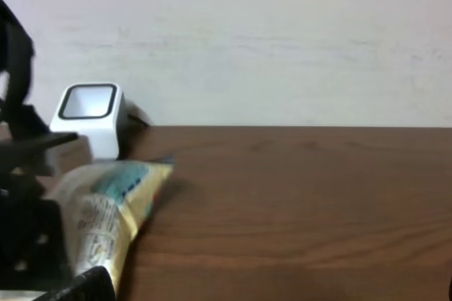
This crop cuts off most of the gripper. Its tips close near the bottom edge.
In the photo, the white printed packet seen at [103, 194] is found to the left of the gripper.
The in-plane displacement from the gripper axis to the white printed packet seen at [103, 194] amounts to 16.3 cm to the left and 7.4 cm down.
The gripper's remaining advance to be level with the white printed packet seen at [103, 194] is 19.9 cm.
